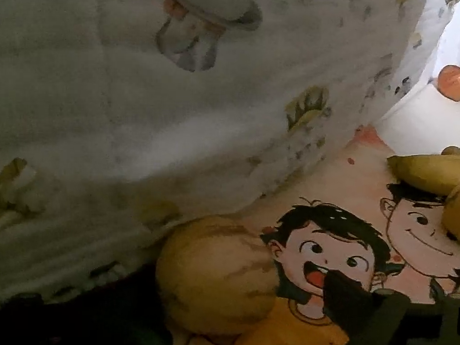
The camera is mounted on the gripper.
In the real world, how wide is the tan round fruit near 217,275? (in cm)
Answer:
around 4.7 cm
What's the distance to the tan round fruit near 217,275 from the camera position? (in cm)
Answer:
around 12.2 cm
